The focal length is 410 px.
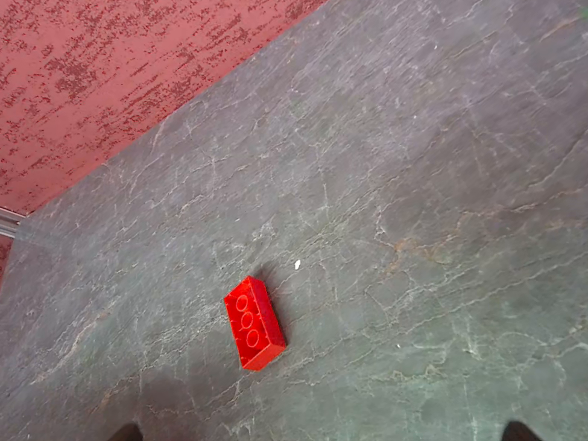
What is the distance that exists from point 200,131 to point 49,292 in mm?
336

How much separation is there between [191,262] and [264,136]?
14.7 cm

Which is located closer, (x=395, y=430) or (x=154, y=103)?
(x=395, y=430)

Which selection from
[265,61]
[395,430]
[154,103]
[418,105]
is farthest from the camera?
[154,103]

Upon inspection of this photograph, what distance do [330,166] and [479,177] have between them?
13.2 cm

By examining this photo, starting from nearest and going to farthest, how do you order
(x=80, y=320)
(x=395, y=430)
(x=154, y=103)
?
(x=395, y=430)
(x=80, y=320)
(x=154, y=103)

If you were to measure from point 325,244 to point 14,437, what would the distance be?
1.614 ft

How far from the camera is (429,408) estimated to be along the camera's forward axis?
9.60 inches

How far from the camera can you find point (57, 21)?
47.5 centimetres

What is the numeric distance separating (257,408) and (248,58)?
374mm

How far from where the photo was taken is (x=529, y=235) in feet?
0.785

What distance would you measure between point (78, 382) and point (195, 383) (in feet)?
0.677

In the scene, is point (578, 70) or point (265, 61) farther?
point (265, 61)

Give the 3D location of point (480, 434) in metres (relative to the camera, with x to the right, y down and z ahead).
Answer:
(0.105, 0.112, 0.222)

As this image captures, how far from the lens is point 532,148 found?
256 millimetres

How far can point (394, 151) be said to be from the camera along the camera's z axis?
32.4 centimetres

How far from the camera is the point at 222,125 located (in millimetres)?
494

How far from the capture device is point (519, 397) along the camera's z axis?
216mm

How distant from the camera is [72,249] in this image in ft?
2.057

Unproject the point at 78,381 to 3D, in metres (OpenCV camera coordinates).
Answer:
(-0.251, 0.176, 0.495)

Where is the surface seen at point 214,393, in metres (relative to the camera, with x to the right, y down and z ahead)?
(-0.068, 0.139, 0.357)

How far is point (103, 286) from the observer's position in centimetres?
53.4

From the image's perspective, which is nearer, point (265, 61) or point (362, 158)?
point (362, 158)
